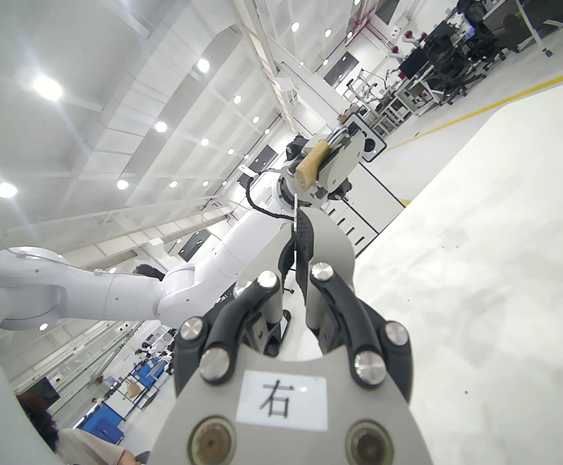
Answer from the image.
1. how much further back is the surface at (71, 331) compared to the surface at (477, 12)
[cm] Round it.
about 145 centimeters
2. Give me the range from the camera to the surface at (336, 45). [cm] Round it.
about 567 centimeters
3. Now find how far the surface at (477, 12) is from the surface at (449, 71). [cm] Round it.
about 91 centimeters
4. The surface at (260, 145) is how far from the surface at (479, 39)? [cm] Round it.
about 492 centimeters
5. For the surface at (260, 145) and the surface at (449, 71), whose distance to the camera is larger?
the surface at (260, 145)
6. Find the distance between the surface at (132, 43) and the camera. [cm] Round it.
about 230 centimeters
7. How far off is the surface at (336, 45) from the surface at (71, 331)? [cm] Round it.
about 974 centimeters
